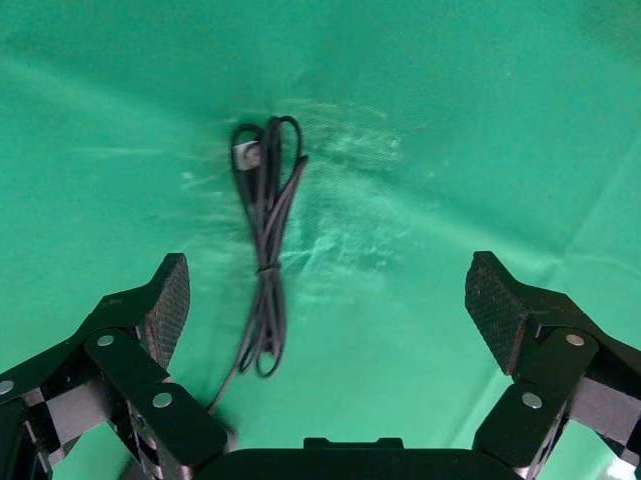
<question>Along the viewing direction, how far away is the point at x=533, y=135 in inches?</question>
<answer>10 inches.</answer>
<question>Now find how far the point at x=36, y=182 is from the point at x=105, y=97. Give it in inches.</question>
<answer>2 inches.</answer>
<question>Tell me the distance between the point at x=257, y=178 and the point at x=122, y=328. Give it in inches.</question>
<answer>5 inches.</answer>
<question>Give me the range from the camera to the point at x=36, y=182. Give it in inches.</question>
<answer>8 inches.</answer>
